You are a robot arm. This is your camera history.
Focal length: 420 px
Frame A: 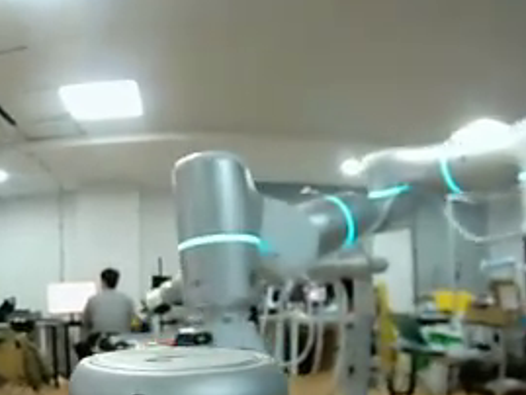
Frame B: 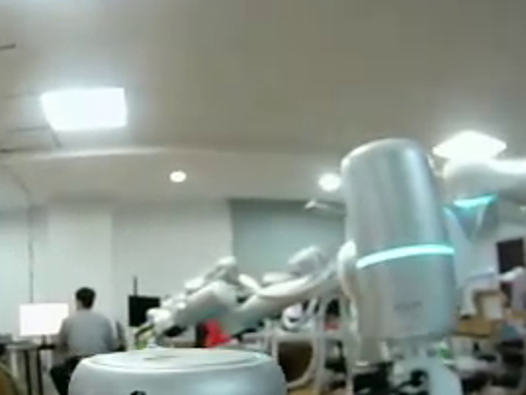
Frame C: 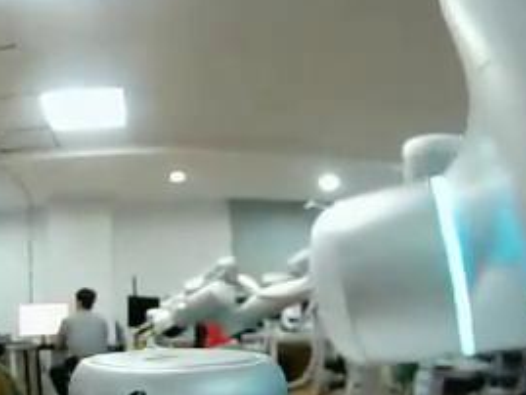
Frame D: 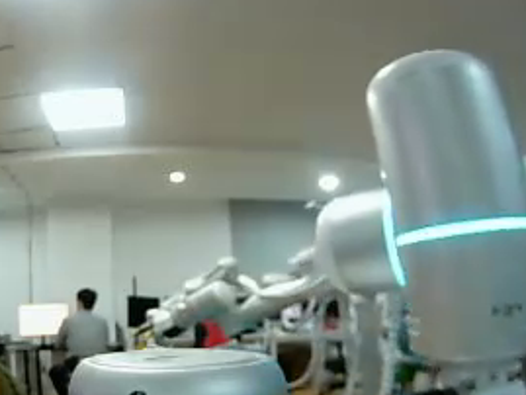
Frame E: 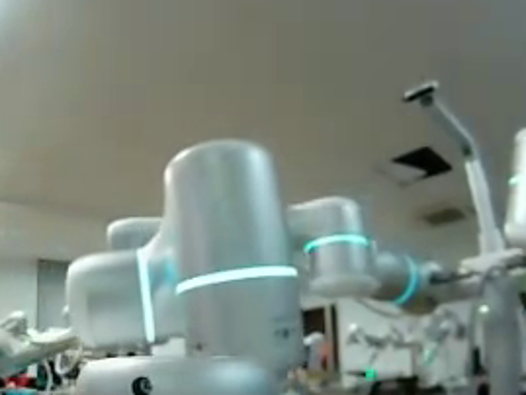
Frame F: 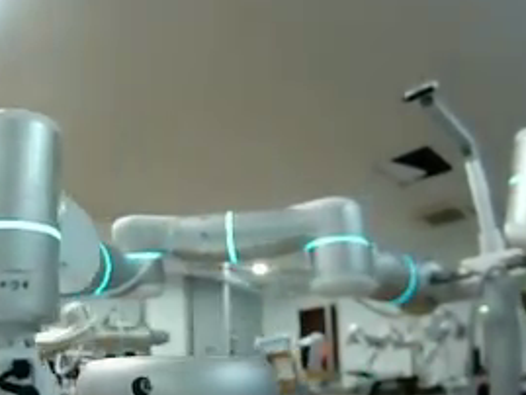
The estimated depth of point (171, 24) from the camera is 2.00 m.
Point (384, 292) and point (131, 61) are 1.96 m apart.
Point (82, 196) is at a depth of 3.69 m.
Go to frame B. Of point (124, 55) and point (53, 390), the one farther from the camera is point (53, 390).
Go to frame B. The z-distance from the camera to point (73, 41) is 2.17 m.
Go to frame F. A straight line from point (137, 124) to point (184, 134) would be 0.36 m long.
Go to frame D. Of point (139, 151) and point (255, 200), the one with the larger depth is point (255, 200).
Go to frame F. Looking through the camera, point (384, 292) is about 0.84 m away.
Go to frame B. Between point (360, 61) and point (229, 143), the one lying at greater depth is point (229, 143).
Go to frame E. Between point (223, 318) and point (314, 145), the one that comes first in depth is point (223, 318).
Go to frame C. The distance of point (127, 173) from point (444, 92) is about 3.14 m.
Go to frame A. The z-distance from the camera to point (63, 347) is 4.15 m.
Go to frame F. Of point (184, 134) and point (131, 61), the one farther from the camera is point (184, 134).
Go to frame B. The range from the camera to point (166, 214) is 4.79 m.
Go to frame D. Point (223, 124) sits 3.58 m from the camera.
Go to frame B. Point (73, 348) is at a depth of 3.24 m.
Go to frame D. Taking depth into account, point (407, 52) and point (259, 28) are 0.99 m apart.
